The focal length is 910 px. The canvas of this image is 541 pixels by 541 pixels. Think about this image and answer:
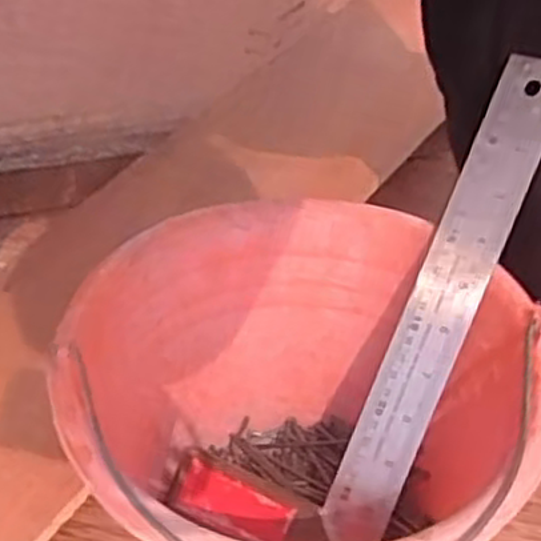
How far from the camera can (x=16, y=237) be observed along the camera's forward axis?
75.9cm

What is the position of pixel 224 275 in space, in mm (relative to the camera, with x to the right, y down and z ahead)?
(-27, 3, 537)

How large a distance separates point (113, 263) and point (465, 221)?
188mm

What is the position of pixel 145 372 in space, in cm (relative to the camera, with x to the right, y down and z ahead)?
(-7.1, 5.8, 51.5)

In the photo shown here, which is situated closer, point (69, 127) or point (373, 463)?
point (373, 463)

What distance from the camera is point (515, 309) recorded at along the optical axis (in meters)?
0.47

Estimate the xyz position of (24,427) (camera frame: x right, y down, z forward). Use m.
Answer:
(-0.145, 0.092, 0.523)

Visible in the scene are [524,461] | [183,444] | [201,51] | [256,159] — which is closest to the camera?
[524,461]

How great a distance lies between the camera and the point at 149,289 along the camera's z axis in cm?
50.6

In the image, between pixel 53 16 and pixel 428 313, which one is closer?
pixel 428 313

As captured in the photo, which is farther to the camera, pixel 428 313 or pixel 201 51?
pixel 201 51

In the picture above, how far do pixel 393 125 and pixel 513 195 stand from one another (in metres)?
0.32

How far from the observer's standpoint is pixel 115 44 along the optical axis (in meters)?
1.00

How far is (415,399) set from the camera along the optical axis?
47.8 cm

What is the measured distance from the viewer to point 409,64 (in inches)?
33.93

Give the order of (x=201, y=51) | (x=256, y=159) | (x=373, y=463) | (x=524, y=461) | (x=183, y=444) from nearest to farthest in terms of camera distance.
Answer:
1. (x=524, y=461)
2. (x=373, y=463)
3. (x=183, y=444)
4. (x=256, y=159)
5. (x=201, y=51)

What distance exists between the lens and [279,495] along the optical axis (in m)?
0.50

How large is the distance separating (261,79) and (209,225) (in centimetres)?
35.7

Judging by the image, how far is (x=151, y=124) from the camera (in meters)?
0.79

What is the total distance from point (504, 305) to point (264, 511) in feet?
0.56

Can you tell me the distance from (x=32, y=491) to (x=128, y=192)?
0.28 meters

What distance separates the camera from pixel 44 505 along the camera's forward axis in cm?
48.4

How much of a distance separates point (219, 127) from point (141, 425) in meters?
0.33
